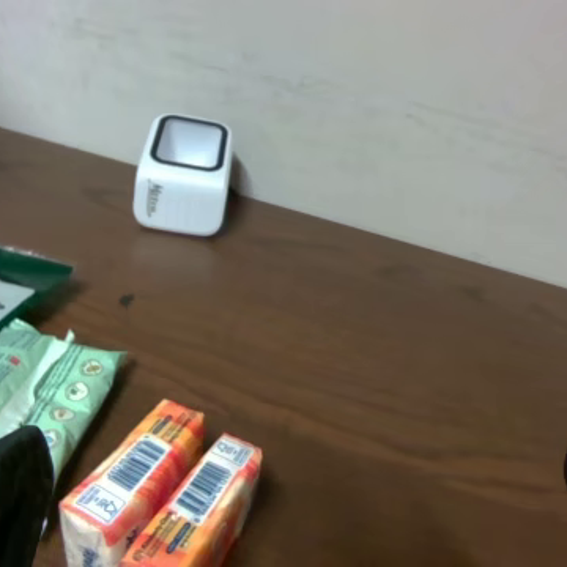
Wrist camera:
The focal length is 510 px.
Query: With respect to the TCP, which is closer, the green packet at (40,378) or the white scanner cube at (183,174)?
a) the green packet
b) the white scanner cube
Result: a) the green packet
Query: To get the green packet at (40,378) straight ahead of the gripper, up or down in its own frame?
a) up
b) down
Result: b) down
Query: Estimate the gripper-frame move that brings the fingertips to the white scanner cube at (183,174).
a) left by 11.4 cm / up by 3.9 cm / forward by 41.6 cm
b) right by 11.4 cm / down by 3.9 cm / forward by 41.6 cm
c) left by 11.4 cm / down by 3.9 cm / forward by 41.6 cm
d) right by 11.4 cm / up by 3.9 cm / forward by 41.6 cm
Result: c) left by 11.4 cm / down by 3.9 cm / forward by 41.6 cm
